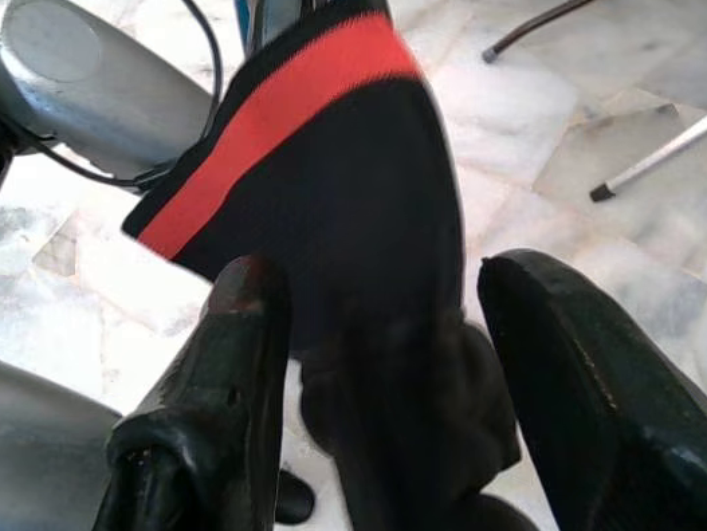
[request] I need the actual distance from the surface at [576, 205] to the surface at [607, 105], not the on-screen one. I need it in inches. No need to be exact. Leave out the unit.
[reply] 9
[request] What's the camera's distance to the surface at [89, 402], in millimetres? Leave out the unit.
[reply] 348
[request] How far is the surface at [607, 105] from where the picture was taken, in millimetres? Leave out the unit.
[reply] 1044
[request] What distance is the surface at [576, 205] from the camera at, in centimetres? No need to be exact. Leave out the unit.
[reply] 97
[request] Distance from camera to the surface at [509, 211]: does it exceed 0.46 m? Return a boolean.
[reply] True
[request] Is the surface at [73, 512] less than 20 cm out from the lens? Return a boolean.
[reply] False
